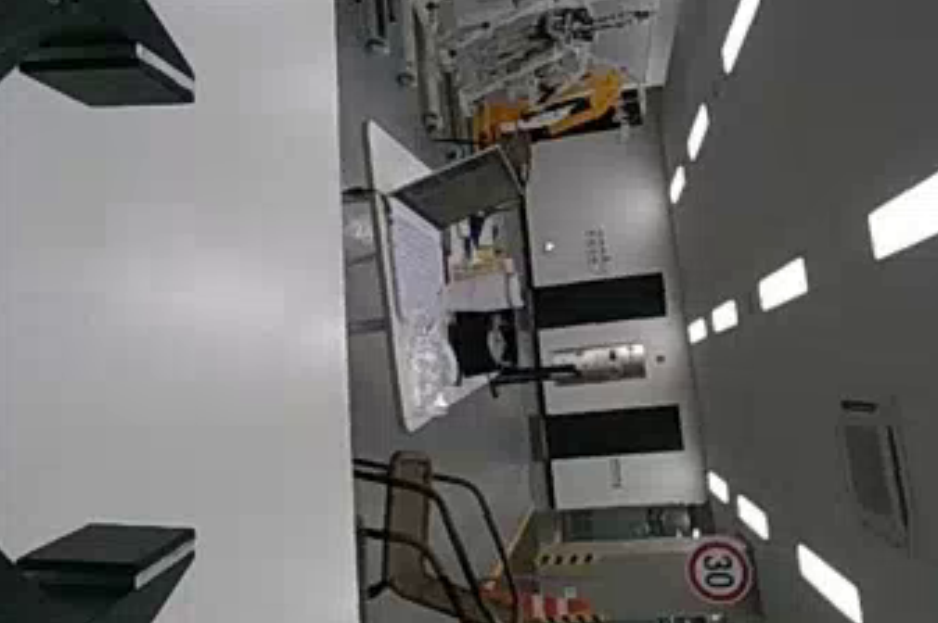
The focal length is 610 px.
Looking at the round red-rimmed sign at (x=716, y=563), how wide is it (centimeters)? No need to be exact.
45 centimeters
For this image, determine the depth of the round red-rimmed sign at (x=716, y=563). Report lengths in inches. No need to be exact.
171 inches
